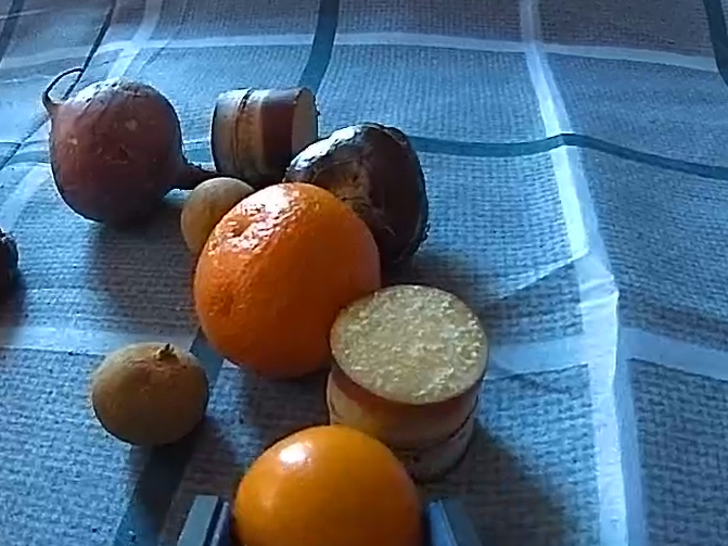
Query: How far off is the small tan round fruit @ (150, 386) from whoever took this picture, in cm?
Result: Roughly 14.6 centimetres.
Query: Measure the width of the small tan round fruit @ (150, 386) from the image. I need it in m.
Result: I'd say 0.027 metres.
